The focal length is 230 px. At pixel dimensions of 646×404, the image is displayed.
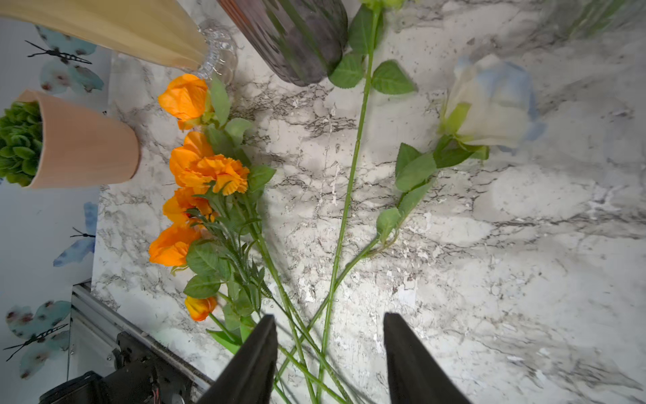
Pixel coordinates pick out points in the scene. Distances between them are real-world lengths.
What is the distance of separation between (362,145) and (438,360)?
0.731ft

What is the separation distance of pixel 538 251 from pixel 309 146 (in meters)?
0.25

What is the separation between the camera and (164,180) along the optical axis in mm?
396

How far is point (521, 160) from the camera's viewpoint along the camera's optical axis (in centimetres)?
20.2

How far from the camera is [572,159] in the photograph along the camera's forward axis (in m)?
0.19

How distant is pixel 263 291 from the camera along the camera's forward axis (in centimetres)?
29.7

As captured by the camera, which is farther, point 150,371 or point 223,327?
point 150,371

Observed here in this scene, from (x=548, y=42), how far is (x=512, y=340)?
247 mm

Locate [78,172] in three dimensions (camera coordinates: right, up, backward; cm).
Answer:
(-37.8, 4.0, -34.6)

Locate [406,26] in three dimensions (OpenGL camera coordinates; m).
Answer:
(0.086, 0.171, -0.239)

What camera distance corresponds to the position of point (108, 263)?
18.50 inches

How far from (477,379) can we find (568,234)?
0.485ft

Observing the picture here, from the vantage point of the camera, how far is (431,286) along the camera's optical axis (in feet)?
0.76

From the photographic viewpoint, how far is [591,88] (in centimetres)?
18.4

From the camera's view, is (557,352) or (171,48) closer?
(557,352)

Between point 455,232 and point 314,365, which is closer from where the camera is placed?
point 455,232

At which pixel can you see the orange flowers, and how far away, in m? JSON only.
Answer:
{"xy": [209, 170], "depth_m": 0.249}

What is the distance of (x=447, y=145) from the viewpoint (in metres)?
0.21
